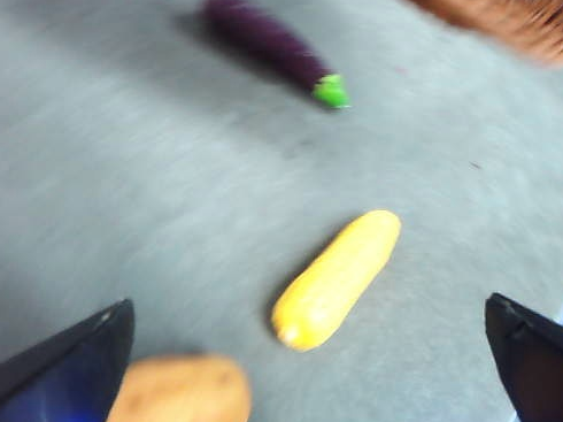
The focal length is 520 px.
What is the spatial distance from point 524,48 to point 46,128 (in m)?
0.344

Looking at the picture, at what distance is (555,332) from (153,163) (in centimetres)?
35.5

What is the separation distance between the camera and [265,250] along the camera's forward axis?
394mm

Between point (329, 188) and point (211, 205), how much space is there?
100mm

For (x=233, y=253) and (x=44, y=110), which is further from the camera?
(x=44, y=110)

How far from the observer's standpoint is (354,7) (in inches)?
23.44

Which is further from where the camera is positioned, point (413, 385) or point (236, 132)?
point (236, 132)

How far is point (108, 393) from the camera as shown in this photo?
0.117 m

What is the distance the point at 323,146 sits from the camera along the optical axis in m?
0.463

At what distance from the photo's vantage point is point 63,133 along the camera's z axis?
0.418 metres

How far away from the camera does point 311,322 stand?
330 mm

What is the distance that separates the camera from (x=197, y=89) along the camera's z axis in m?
0.471

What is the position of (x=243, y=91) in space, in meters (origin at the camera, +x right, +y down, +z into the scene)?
(-0.035, -0.110, 0.481)

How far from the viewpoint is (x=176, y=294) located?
1.183 feet

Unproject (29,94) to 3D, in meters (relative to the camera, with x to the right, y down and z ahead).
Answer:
(-0.201, -0.093, 0.432)

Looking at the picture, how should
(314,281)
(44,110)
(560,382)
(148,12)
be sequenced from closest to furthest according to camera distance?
1. (560,382)
2. (314,281)
3. (44,110)
4. (148,12)

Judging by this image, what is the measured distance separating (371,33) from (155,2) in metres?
0.229

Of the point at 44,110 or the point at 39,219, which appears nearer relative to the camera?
the point at 39,219

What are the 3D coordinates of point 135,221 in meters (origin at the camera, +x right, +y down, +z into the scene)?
(-0.106, 0.007, 0.386)

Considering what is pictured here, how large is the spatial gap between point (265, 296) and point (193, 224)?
0.077 m

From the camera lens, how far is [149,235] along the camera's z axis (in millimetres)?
382

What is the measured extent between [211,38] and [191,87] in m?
0.074

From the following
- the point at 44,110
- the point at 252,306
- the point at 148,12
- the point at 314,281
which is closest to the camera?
the point at 314,281
